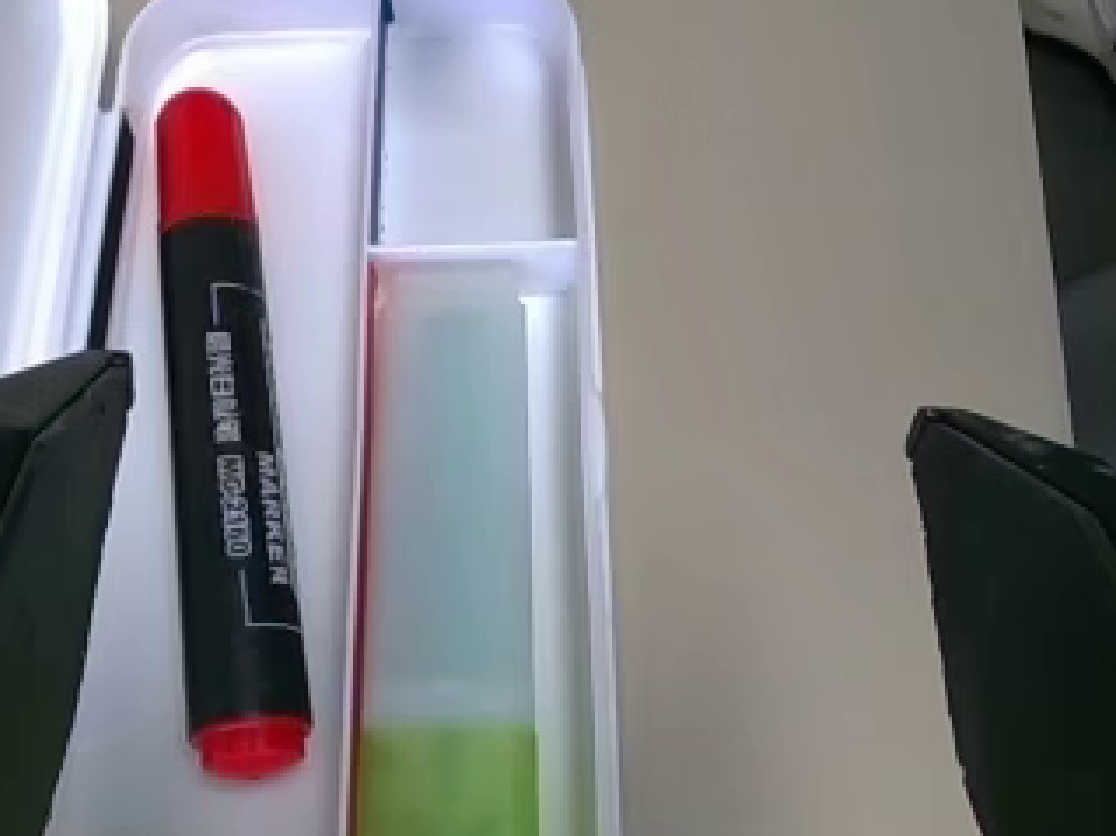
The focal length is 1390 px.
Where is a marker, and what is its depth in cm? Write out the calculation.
Position in the image: (229, 463)
Edges: (173, 436), (278, 430)
Size in the image = sqrt((278 - 173)^2 + (436 - 430)^2) = 105 px
True size: about 1.7 cm
Depth = focal length * true size / size in the image = 1390 * 1.7 / 105 = 22.5 cm
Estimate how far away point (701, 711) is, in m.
0.21
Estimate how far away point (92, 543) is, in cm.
11.4
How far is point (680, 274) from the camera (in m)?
0.24
